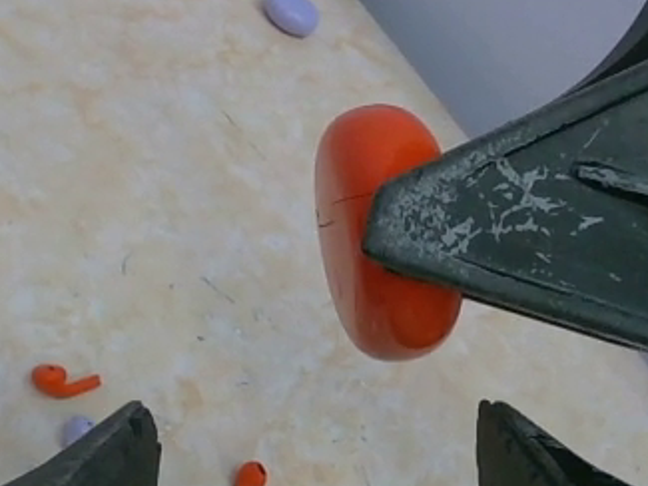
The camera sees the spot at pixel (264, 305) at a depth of 0.463 m.
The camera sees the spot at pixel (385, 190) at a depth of 0.123 m.
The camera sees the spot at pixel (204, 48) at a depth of 0.608 m.
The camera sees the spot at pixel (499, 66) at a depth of 0.785 m.
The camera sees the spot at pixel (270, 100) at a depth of 0.609 m.
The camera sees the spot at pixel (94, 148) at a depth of 0.473 m.
